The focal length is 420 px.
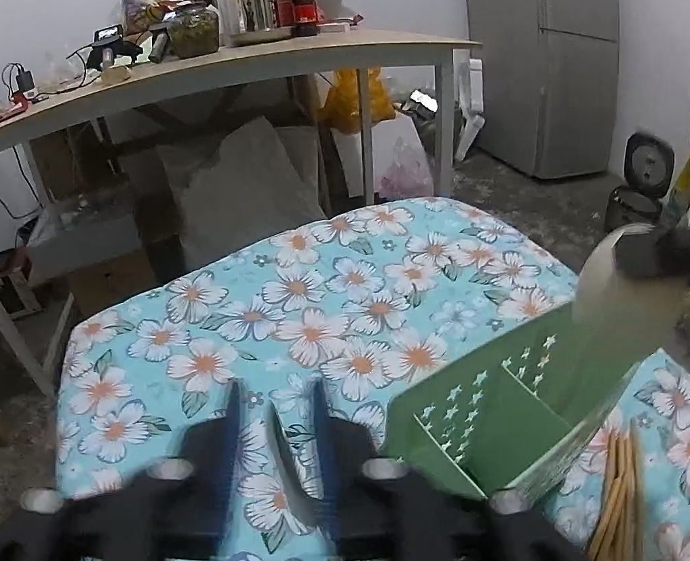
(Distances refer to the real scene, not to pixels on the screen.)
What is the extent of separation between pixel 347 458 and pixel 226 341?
0.336 m

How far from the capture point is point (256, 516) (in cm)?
25.4

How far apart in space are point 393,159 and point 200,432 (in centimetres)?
157.6

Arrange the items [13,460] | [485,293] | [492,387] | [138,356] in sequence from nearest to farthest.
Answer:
[492,387]
[138,356]
[485,293]
[13,460]

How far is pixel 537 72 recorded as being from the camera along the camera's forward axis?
1.605 metres

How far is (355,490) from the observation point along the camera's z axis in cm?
7.5

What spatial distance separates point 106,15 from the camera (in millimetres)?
1386

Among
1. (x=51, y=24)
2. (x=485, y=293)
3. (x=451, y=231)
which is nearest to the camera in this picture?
(x=485, y=293)

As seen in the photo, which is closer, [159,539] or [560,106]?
[159,539]

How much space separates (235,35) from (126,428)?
3.370 feet

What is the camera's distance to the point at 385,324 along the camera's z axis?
40.7 centimetres

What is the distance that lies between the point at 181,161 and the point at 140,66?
35.0cm

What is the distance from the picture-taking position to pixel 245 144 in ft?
4.082

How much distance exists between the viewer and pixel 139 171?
1405 mm

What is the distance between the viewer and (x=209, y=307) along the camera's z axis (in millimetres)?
432

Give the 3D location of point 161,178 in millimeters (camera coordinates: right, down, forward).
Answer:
(-619, -356, 1299)

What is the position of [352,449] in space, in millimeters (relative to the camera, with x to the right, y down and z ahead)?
(2, 37, 86)

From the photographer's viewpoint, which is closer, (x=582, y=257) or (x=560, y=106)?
(x=582, y=257)

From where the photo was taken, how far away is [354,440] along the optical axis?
0.089m

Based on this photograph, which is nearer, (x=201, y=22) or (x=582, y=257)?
(x=201, y=22)

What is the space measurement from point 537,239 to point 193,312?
139.4 cm

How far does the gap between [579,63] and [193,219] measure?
1.854 metres

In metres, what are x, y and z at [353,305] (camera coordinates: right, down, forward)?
(0.009, 0.025, 0.431)
